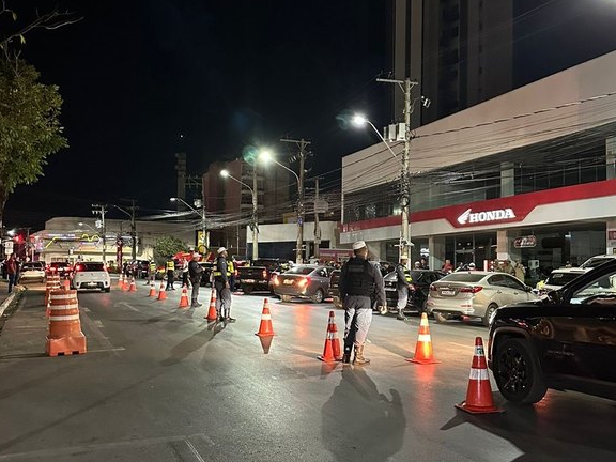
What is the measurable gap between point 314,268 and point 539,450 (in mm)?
18457

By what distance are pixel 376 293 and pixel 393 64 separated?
225 ft

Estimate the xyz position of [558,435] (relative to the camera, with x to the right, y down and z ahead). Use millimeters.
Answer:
(2387, 1949, 5343)

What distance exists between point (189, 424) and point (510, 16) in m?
73.5

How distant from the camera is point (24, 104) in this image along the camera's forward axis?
13271 millimetres

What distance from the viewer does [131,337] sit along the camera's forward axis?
1223cm

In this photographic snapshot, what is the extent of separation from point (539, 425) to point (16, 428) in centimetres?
520

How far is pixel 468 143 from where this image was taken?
105ft

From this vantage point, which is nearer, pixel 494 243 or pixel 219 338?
pixel 219 338

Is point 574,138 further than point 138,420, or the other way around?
point 574,138

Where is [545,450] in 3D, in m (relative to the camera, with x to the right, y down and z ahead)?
(2.09, 1.93, 4.92)

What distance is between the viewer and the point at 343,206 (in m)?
47.0

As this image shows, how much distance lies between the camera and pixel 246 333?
12604mm

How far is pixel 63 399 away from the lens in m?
6.85

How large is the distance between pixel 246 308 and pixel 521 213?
1495 centimetres

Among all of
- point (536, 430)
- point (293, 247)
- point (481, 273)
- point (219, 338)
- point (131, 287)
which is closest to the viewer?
point (536, 430)

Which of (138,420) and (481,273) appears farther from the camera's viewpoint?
(481,273)

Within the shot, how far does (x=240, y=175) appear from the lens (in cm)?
7700

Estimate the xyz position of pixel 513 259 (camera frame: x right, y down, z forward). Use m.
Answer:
(10.58, 1.46, 29.21)

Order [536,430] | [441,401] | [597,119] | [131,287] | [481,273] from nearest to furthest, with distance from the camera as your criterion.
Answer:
1. [536,430]
2. [441,401]
3. [481,273]
4. [597,119]
5. [131,287]

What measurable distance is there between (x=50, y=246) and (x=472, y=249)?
214ft

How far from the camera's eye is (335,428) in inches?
220

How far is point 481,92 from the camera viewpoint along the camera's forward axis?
70.8 meters
